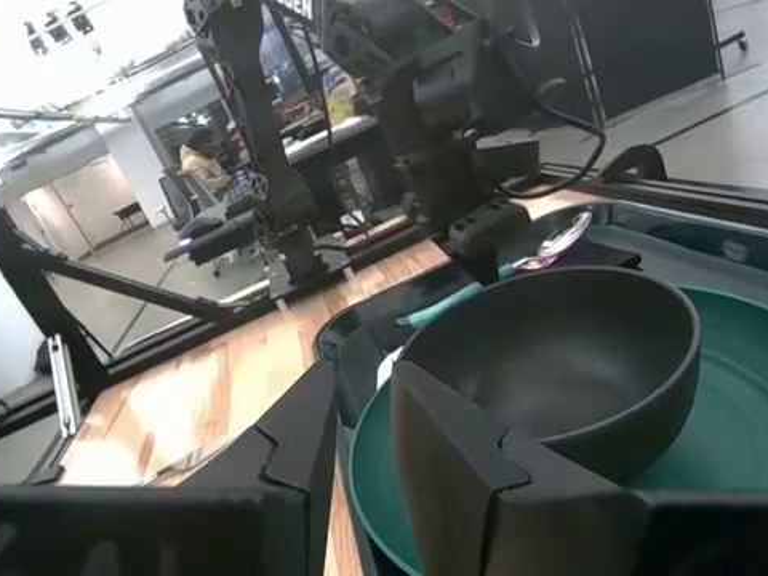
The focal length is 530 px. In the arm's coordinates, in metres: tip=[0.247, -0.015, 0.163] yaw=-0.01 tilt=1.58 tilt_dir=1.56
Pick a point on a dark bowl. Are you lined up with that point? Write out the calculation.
Dark bowl: at (568, 349)
Spot straight below the gripper: below the image
Offset right in the image: about 0.103 m
Offset up in the image: about 0.195 m
Image right, in the arm's axes = (cos(yaw), sin(yaw)) = (cos(-0.01), sin(-0.01)) = (1.000, -0.010)
Image up, in the arm's axes = (-sin(yaw), cos(yaw)) = (0.010, 1.000)
Move = offset right * image right + offset up * image up = 0.103 * (1.000, -0.010) + 0.195 * (0.010, 1.000) = (0.105, 0.194) m
Target = tip + move = (0.247, -0.015) + (0.105, 0.194) = (0.352, 0.179) m
Distance to move = sqrt(0.105^2 + 0.194^2) = 0.221 m
Lined up (within 0.02 m)? 0.221 >= 0.02, so no
